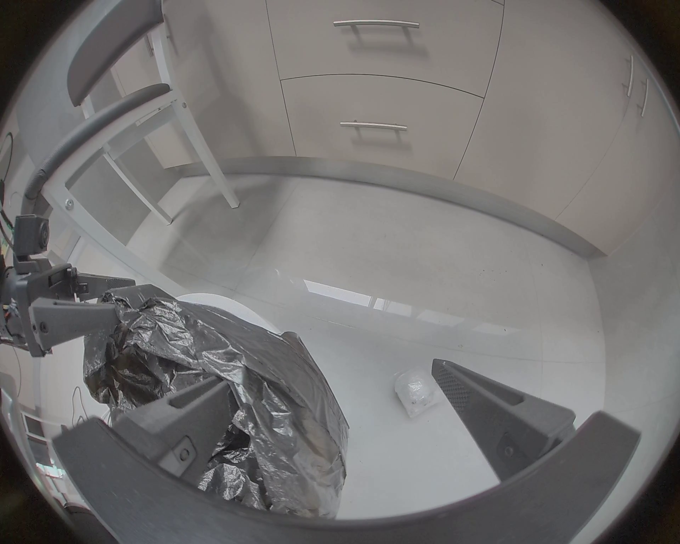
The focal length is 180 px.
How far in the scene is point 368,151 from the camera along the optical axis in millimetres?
428

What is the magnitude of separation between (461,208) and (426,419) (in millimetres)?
594

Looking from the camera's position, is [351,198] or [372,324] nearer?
[372,324]

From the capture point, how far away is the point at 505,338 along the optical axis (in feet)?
1.065

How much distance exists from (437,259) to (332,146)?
0.409 meters

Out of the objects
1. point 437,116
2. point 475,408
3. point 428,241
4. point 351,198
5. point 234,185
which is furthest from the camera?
point 234,185

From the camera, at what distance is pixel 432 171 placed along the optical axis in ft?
1.371

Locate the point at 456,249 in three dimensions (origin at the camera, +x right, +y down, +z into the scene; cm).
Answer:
(31.4, -6.1, 44.4)

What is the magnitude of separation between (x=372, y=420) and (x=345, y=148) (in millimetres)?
625

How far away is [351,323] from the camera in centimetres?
36.8

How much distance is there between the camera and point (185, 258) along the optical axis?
470 mm

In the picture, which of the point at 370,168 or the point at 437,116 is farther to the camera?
the point at 370,168

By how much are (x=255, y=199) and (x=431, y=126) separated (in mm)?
565

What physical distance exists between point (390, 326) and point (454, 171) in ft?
1.381

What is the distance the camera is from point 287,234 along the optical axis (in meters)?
0.488

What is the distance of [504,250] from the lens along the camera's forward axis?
1.430ft

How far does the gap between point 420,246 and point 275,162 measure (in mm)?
577

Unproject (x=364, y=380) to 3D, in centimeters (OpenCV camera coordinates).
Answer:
(4.5, 20.5, 31.5)

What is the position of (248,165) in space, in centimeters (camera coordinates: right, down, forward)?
(-37.3, -42.9, 62.7)

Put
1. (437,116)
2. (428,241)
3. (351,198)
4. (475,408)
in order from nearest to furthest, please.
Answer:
(475,408) → (437,116) → (428,241) → (351,198)

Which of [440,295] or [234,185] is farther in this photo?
[234,185]

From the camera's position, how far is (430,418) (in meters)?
0.267

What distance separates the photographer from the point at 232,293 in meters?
0.410
